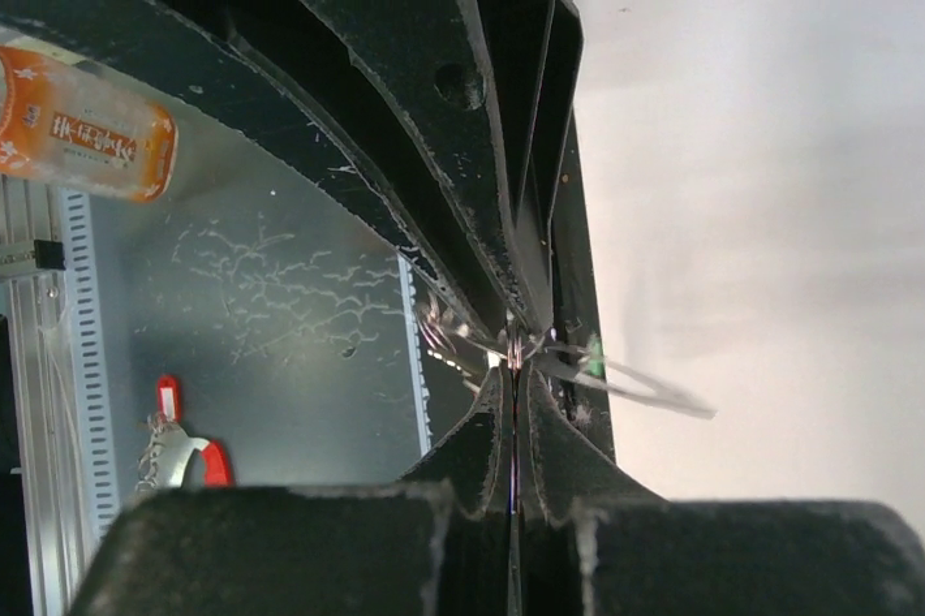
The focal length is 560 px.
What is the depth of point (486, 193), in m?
0.106
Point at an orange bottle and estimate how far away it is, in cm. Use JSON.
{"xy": [63, 129], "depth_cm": 43.2}
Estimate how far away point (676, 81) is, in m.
0.438
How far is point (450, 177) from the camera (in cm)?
10.2
